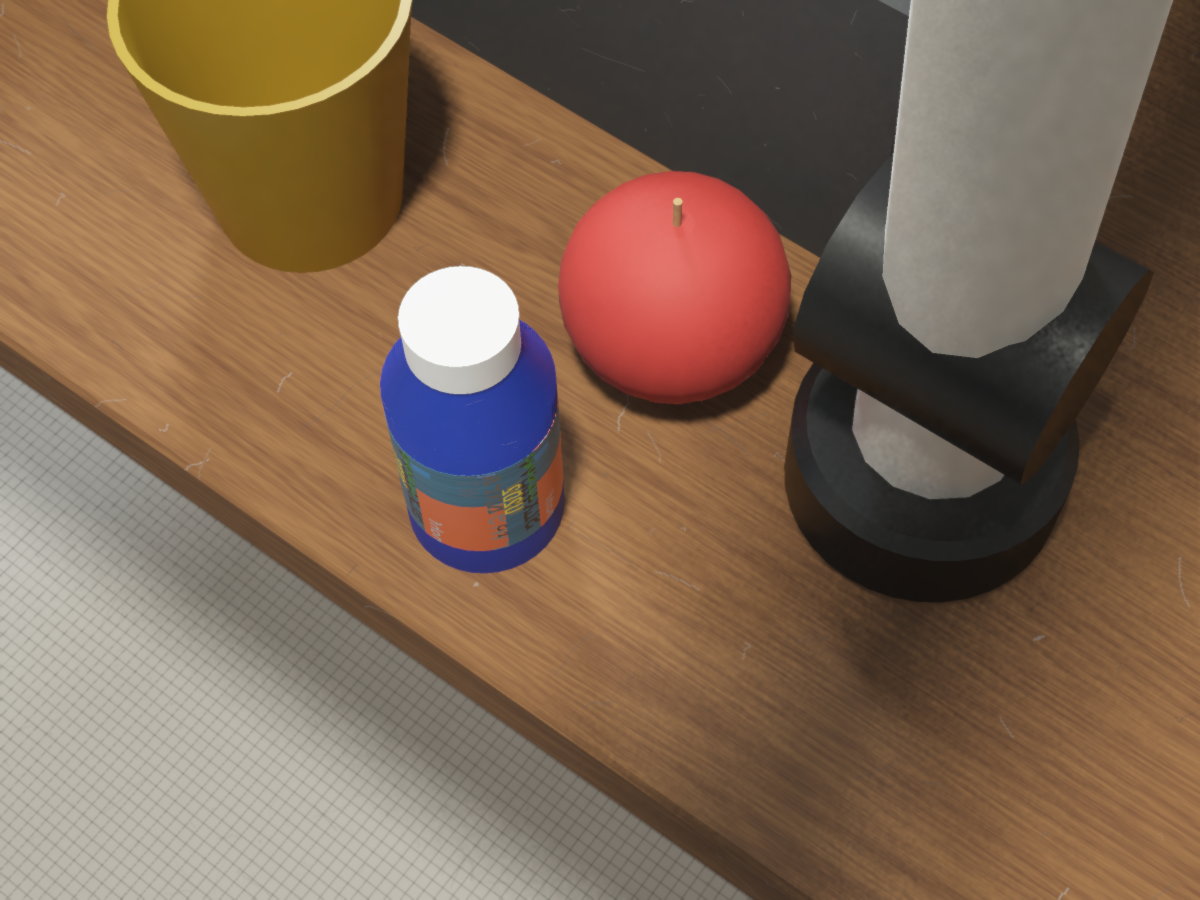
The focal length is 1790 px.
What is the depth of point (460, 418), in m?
0.455
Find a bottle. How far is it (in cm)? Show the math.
Location: (474, 423)
Endpoints: (390, 437), (557, 402)
Apparent size = √((557 − 390)² + (437 − 402)²) = 171 px
Physical size ≈ 4.5 cm
Distance = focal length × physical size ÷ apparent size = 1790 × 4.5 ÷ 171 = 47.1 cm
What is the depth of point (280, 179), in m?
0.521
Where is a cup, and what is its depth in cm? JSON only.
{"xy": [287, 156], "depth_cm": 51.0}
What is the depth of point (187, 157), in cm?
52.6
